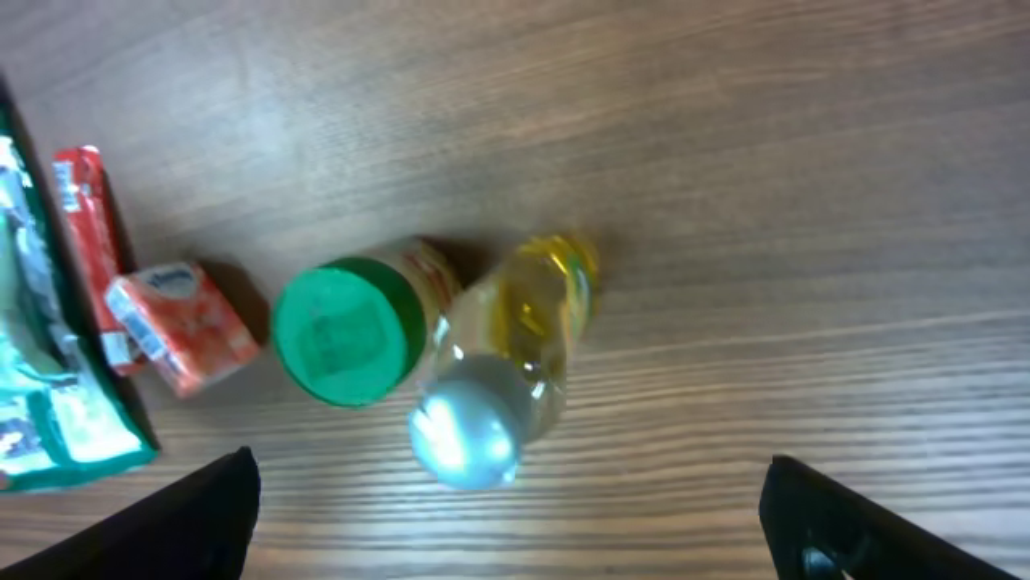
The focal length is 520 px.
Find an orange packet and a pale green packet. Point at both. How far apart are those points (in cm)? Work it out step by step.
Orange packet: at (173, 311), depth ≈ 30.1 cm
Pale green packet: at (73, 442), depth ≈ 38.9 cm
Offset in the image plane ≈ 16.8 cm
Depth offset = 38.9 - 30.1 = 8.8 cm
Total distance = sqrt(offset in the image plane^2 + depth offset^2) = sqrt(16.8^2 + 8.8^2) = 19.0 cm
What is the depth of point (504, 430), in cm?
13.1
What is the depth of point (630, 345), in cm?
28.6
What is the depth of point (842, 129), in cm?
23.8
